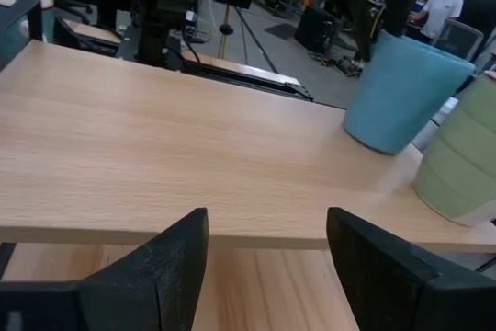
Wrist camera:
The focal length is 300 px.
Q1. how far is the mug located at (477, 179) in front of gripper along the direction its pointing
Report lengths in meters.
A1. 0.100 m

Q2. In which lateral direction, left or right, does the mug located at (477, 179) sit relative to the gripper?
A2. right

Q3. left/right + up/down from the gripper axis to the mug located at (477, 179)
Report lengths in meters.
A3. right 0.158 m, down 0.028 m

